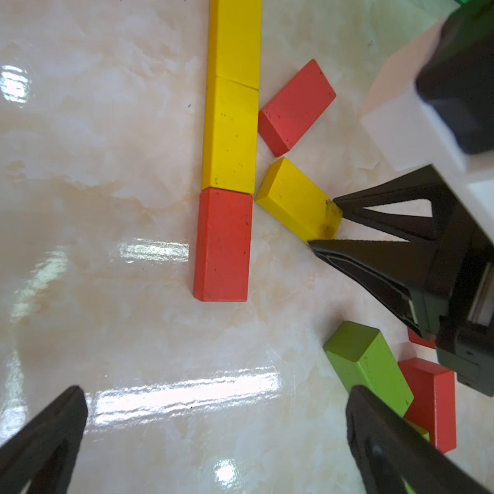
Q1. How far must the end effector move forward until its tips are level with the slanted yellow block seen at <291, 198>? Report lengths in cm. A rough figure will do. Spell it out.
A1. eleven centimetres

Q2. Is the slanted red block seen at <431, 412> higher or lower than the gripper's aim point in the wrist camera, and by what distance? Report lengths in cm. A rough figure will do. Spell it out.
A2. down eleven centimetres

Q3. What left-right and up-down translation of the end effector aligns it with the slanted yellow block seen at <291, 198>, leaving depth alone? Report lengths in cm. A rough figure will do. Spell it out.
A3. right five centimetres; up three centimetres

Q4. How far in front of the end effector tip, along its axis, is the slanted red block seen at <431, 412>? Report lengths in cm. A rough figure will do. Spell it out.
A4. seven centimetres

